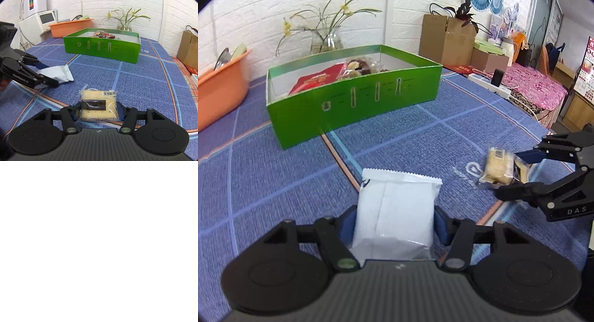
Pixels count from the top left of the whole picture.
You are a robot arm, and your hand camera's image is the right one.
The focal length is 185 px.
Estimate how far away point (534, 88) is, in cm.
86.6
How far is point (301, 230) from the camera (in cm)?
8.2
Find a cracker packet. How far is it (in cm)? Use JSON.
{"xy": [499, 166], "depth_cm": 19.3}
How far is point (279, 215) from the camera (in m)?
0.147
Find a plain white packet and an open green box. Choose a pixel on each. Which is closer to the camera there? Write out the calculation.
Plain white packet: at (396, 206), depth ~ 13.6 cm
Open green box: at (351, 106), depth ~ 23.3 cm
Depths: 13.6 < 23.3
Answer: plain white packet
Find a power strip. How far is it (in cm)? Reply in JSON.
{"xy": [488, 84], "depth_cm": 61.2}
